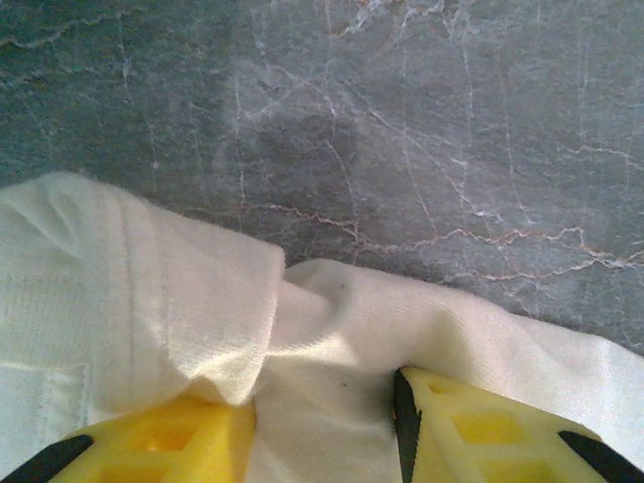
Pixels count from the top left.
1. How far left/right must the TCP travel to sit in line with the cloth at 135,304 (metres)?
0.03 metres to the left
